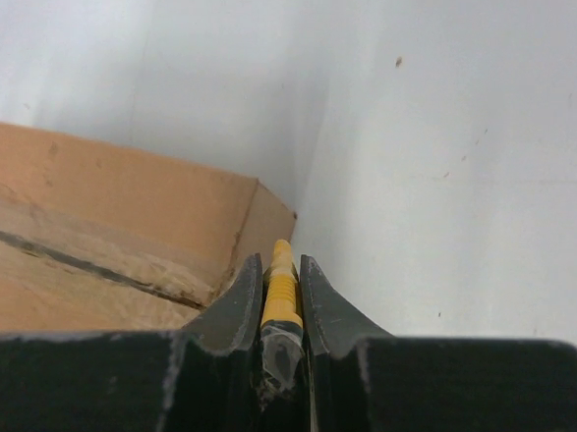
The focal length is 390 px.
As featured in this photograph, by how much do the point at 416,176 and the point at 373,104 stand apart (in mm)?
73

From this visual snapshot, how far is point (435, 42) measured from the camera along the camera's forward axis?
0.324 metres

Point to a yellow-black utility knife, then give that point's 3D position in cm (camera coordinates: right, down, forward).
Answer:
[281, 283], at (-0.2, 2.0, 11.4)

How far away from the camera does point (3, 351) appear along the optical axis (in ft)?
0.111

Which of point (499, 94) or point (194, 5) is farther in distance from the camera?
point (194, 5)

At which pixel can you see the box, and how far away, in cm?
(116, 239), 24.2 cm

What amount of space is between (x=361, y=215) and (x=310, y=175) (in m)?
0.056

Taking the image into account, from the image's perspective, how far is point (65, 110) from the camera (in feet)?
1.357

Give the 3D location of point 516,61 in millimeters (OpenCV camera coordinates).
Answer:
(181, -123, 304)

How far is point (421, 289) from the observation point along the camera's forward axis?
28.7cm

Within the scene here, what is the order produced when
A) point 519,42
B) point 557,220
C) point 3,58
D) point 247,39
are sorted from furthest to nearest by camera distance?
point 3,58 > point 247,39 > point 519,42 > point 557,220

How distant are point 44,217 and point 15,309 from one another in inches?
2.51

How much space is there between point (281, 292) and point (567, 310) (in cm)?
25.0

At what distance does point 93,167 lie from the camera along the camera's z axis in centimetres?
25.8

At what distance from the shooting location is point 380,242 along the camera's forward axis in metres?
0.302

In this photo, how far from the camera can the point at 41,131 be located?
27.8cm

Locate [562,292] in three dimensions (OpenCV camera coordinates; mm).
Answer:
(190, 53, 263)

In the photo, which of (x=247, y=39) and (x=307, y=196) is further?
(x=247, y=39)

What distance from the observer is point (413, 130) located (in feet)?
1.028
